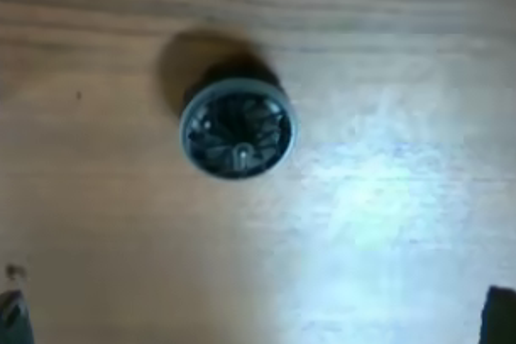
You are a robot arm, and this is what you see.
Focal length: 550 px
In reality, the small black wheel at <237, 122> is 2.0 inches wide.
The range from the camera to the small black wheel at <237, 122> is 9.3 inches.
